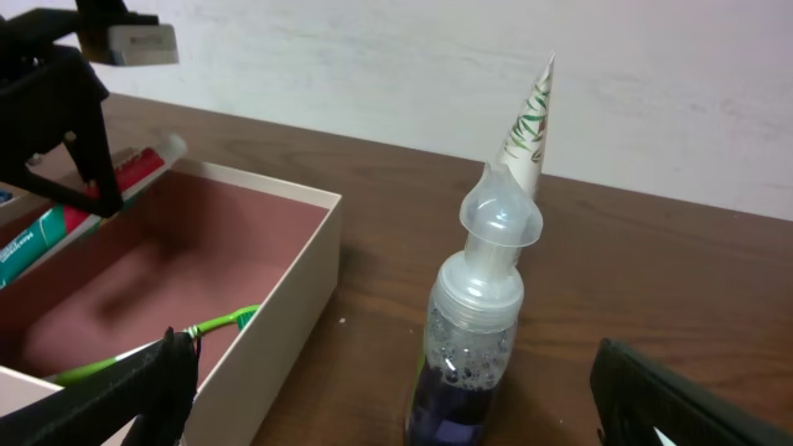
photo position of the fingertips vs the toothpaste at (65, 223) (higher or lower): lower
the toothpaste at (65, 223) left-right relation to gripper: left
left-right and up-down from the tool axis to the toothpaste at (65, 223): left 20 centimeters / down 3 centimeters
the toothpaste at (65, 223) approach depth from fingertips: 14 centimeters
